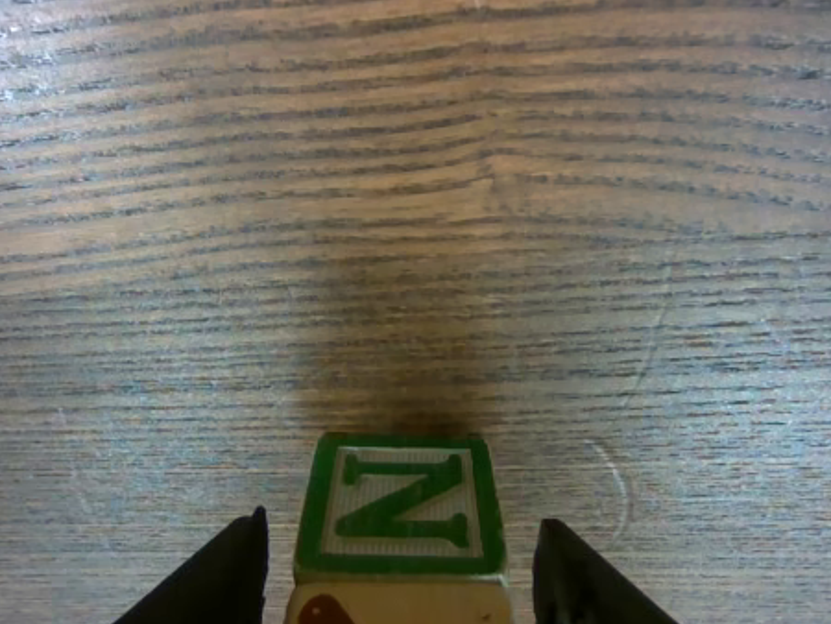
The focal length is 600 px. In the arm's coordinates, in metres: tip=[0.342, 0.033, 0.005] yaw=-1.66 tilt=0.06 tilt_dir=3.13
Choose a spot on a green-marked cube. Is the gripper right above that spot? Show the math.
Green-marked cube: pixel (399, 523)
Going straight down, the gripper lands at: (399, 473)
Offset right in the image ≈ 0.000 m
Offset up in the image ≈ 0.013 m, ignoring height (the point only appears below the landing spot because of the viewpoint)
Image right, in the arm's axes = (cos(yaw), sin(yaw)) = (cos(-1.66), sin(-1.66)) = (-0.089, -0.996)
Image up, in the arm's axes = (-sin(yaw), cos(yaw)) = (0.996, -0.089)
Move = offset right × image right + offset up × image up = 0.000 × (-0.089, -0.996) + 0.013 × (0.996, -0.089) = (0.013, -0.001) m
Goal = tip + move = (0.342, 0.033) + (0.013, -0.001) = (0.355, 0.032) m
Length of the move = √(0.013² + (-0.001)²) = 0.013 m
Lined up (within 0.02 m)? 0.013 < 0.02, so yes
